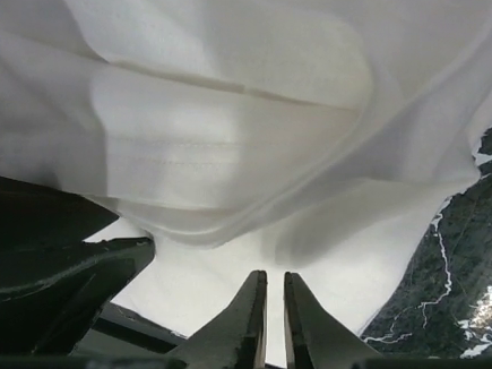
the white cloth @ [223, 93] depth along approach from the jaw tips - 25mm.
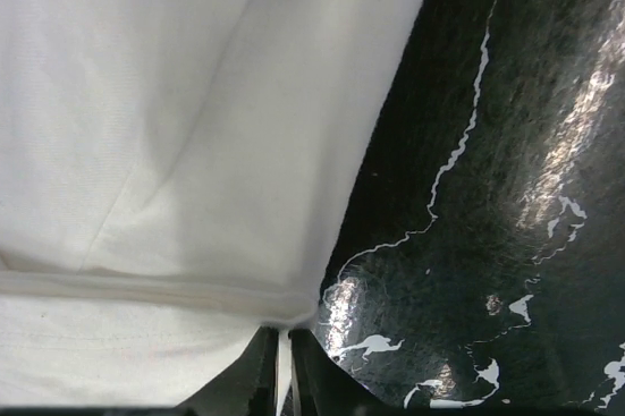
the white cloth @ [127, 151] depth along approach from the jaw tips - 18mm.
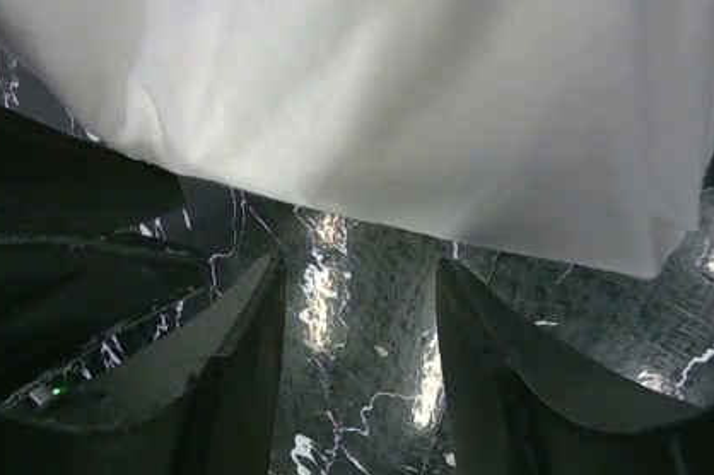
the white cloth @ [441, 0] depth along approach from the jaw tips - 11mm.
